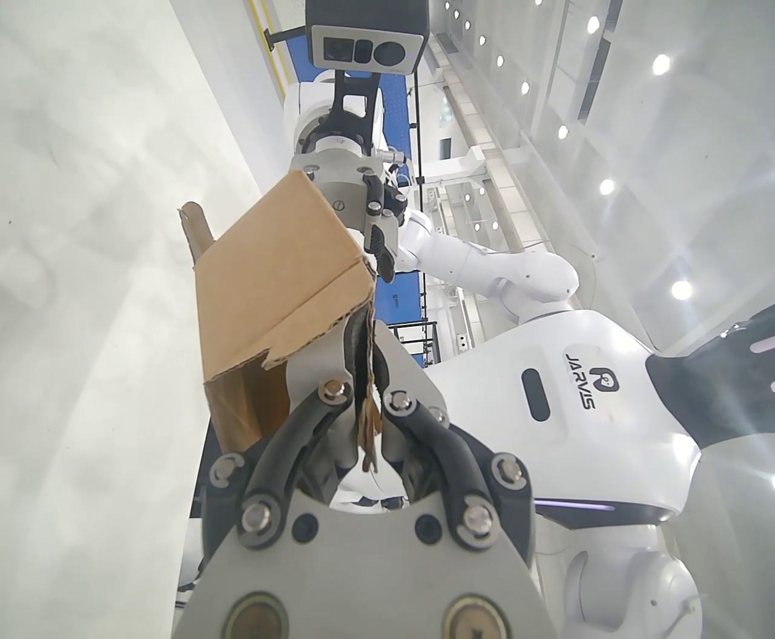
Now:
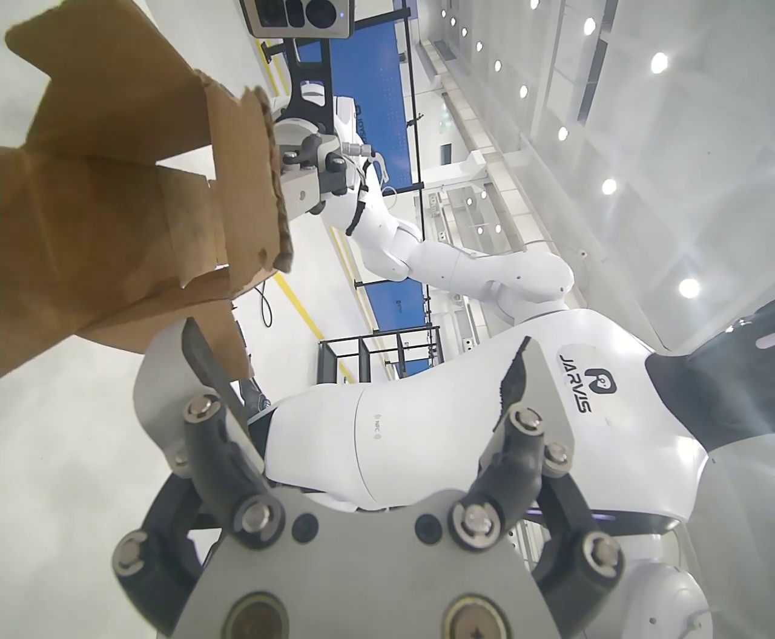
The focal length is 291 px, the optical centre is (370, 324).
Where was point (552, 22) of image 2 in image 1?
[556, 19]
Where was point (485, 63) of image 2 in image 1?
[487, 57]
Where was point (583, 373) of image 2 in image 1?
[588, 371]
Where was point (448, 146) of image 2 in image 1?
[447, 141]
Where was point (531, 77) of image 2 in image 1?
[533, 73]
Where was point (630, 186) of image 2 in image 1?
[627, 187]
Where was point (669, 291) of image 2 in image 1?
[661, 293]
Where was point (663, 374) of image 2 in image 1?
[662, 374]
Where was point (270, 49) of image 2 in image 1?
[274, 36]
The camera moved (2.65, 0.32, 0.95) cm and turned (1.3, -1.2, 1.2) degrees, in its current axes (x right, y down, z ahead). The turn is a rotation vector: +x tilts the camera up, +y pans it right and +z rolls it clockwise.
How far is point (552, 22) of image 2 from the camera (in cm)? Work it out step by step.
In image 1: (556, 19)
Lens distortion: too large to triangulate
Depth by eye ≈ 376.1 cm
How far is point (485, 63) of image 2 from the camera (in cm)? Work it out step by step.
In image 1: (487, 57)
Lens distortion: too large to triangulate
Depth by eye ≈ 545.0 cm
